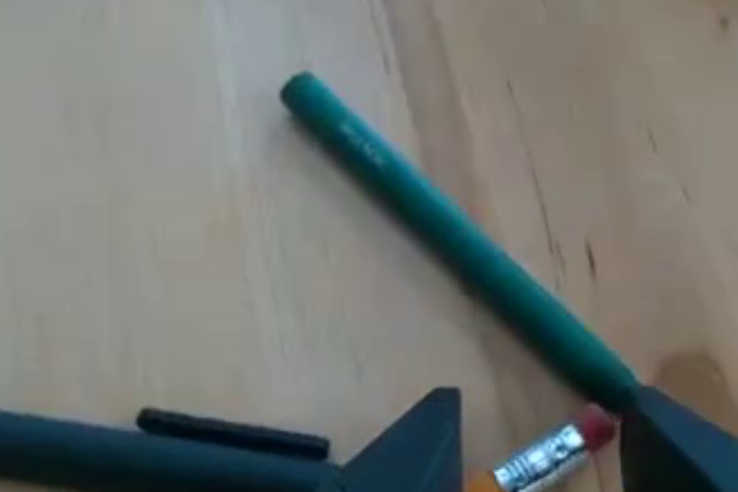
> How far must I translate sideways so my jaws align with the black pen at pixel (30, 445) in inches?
It's 2.9 inches to the left.
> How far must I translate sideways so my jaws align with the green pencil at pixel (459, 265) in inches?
It's 0.5 inches to the left.
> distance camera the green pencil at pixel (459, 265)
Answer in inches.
Approximately 4.8 inches.
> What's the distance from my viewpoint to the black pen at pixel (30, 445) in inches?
Looks like 4.1 inches.
